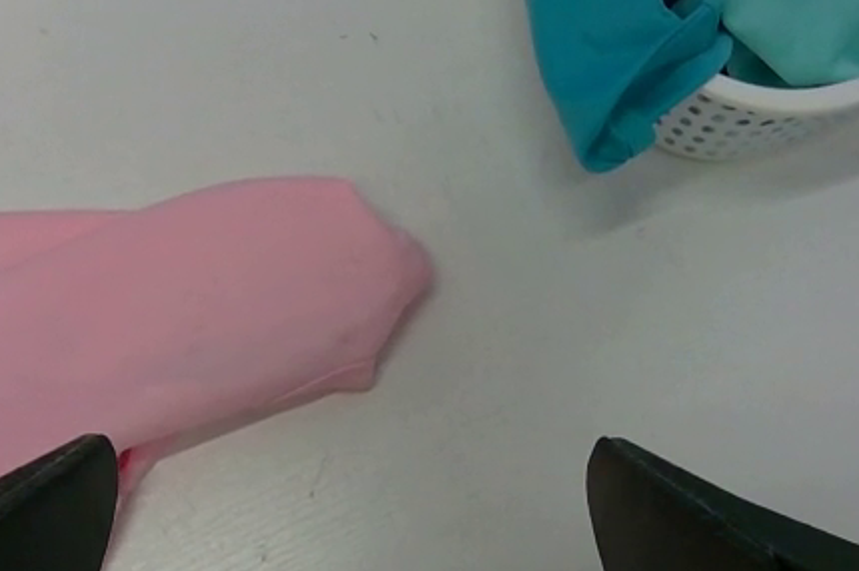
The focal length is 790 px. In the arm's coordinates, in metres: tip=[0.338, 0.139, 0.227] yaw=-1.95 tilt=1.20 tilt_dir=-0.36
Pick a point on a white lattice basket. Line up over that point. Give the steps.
White lattice basket: at (736, 118)
Where the gripper would land: (369, 543)
Error right in the picture ≈ 0.177 m
Error up in the picture ≈ 0.190 m
Picture right, in the arm's axes = (cos(yaw), sin(yaw)) = (cos(-1.95), sin(-1.95)) = (-0.370, -0.929)
Picture up, in the arm's axes = (-sin(yaw), cos(yaw)) = (0.929, -0.370)
Move = error right × picture right + error up × picture up = 0.177 × (-0.370, -0.929) + 0.190 × (0.929, -0.370) = (0.111, -0.235) m
Target = tip + move = (0.338, 0.139) + (0.111, -0.235) = (0.449, -0.096) m
Length of the move = √(0.111² + (-0.235)²) = 0.260 m
Lined up to begin with (within 0.02 m)? 0.260 ≥ 0.02, so no
